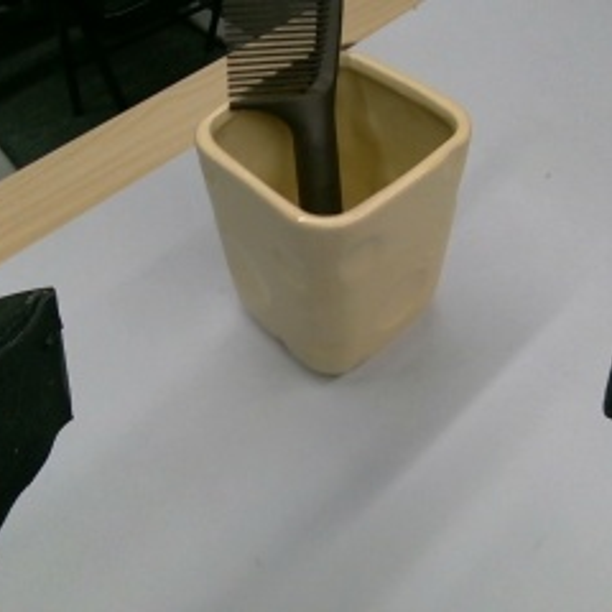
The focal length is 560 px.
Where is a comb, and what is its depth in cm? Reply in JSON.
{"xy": [281, 31], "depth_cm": 21.6}
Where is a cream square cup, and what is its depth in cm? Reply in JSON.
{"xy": [337, 274], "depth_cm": 19.4}
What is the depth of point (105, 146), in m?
0.407
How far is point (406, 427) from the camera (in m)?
0.248
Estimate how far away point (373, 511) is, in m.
0.229
